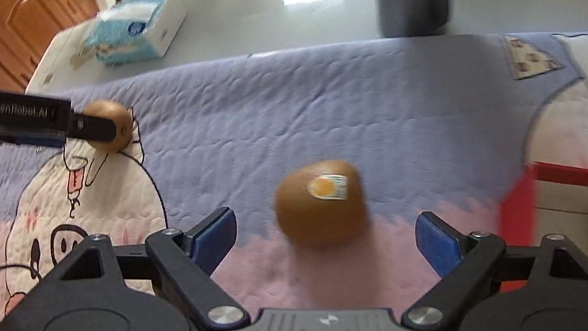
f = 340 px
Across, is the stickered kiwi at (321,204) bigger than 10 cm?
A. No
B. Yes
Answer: A
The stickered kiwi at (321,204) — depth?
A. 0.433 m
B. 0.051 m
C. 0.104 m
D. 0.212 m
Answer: D
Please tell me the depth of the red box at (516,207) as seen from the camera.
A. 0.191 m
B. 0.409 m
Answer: A
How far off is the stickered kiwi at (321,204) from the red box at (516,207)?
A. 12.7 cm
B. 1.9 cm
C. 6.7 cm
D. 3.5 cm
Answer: A
